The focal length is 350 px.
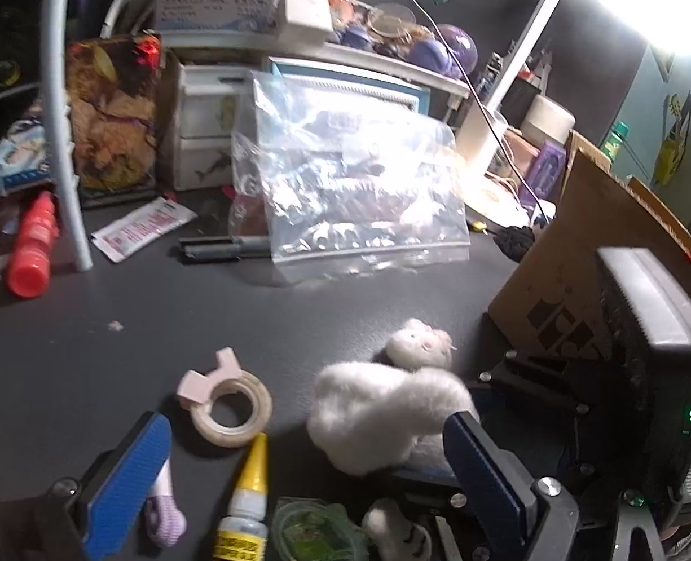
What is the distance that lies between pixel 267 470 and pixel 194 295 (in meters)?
0.13

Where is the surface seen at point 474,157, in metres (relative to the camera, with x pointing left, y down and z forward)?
(-0.192, -0.183, 0.464)

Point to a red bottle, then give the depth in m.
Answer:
[32,245], 0.167 m

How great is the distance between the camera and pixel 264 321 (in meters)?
0.22

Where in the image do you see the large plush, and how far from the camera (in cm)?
[382, 414], 12.8 cm

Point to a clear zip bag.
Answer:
(348,200)

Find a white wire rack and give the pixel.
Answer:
[60,105]

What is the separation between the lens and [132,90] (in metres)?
0.21

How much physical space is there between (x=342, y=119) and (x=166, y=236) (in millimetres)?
176

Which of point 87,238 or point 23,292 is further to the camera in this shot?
point 87,238

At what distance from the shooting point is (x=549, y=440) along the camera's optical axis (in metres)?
0.22

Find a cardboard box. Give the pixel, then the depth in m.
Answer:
[563, 251], 0.222 m

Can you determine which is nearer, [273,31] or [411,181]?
[273,31]

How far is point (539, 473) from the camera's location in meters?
0.19

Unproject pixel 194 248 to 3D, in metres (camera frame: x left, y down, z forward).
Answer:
(0.111, -0.026, 0.238)

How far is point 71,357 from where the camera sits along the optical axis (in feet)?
0.51

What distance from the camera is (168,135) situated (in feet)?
0.84

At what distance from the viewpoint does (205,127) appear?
0.27 m

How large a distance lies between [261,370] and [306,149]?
0.554 feet

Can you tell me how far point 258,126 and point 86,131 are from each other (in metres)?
0.15

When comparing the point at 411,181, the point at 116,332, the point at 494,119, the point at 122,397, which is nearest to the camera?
the point at 122,397

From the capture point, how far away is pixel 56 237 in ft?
0.70

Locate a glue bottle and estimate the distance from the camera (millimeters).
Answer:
(244, 521), 115 millimeters
